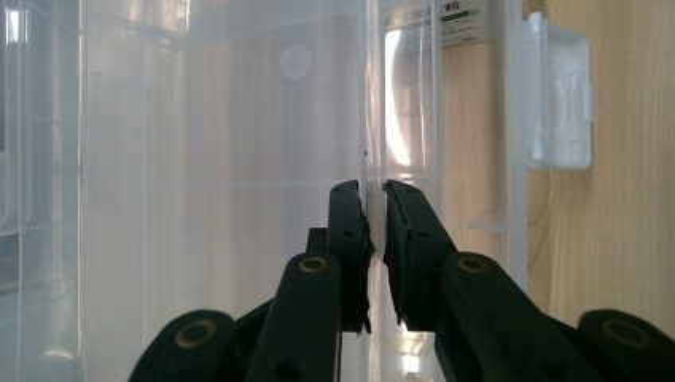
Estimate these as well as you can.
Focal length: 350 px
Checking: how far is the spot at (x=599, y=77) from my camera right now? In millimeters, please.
214 mm
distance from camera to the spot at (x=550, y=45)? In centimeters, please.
16.5 cm
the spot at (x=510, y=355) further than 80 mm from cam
no
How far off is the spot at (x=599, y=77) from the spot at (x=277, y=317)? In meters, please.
0.251 m
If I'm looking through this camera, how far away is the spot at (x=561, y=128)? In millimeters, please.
174 mm
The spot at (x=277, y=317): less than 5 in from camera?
yes
